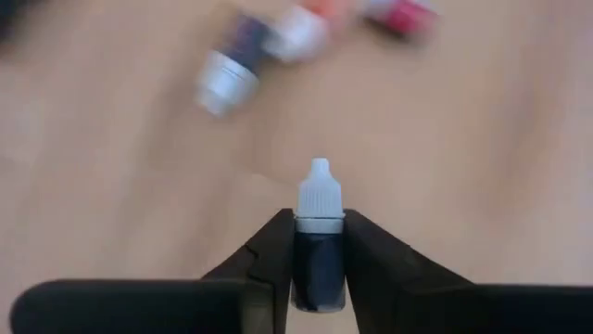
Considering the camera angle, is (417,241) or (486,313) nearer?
(486,313)

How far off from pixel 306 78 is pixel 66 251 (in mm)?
142

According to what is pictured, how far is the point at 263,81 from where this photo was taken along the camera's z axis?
0.151 m

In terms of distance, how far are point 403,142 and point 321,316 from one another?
3.66 inches

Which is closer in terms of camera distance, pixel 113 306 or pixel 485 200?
pixel 113 306

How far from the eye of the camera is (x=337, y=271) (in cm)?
8.9

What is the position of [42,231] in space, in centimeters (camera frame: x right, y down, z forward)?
(-12.0, 3.0, 14.1)

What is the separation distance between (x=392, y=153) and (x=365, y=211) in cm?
3.2

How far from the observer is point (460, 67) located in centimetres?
15.5

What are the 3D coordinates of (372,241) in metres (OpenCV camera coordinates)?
(0.020, 0.019, 0.078)

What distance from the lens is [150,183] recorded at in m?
0.145

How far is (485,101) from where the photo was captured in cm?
15.4

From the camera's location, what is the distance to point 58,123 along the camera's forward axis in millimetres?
147

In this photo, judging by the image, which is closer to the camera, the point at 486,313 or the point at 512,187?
the point at 486,313

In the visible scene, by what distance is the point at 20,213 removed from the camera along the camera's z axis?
14.2 centimetres

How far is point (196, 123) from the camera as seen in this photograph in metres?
0.148

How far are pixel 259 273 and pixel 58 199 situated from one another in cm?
13.4

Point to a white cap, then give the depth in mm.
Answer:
(320, 198), 96 mm
